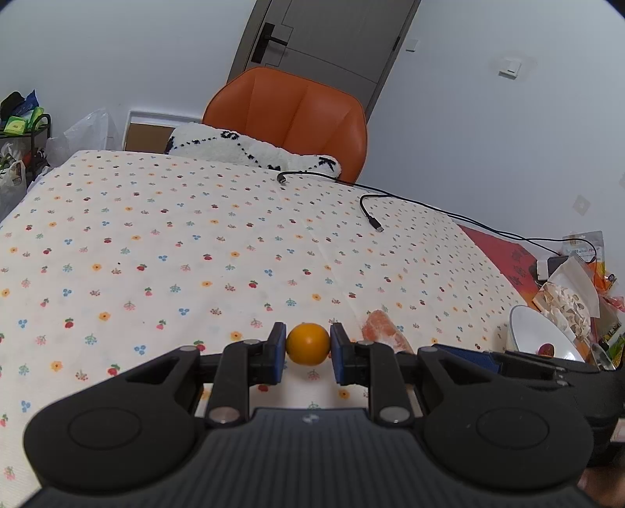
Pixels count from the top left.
camera to the point at (495, 71) distance pls
A: 33.0 in
B: 22.4 in
A
does the point at (437, 92) exceed 30 in in distance from the camera
A: No
B: Yes
B
By what amount is the point at (452, 181) deeper than the point at (113, 330)?
A: 23.6 in
B: 37.7 in
C: 14.8 in
D: 9.3 in
B
I need the actual distance from the point at (437, 92) to the point at (113, 330), not the on-screen one.
A: 59.8 in
B: 105.4 in
A
Can you tell how far the point at (411, 223) is from the camera?
A: 28.9 in
B: 45.3 in
C: 71.1 in
D: 18.4 in
D
Along the viewing direction, how far away is the point at (188, 53)?
A: 19.9 in
B: 42.8 in
B
How far away does the point at (418, 278) sit from the point where this was shot?
A: 12.8 in
B: 22.1 in
A
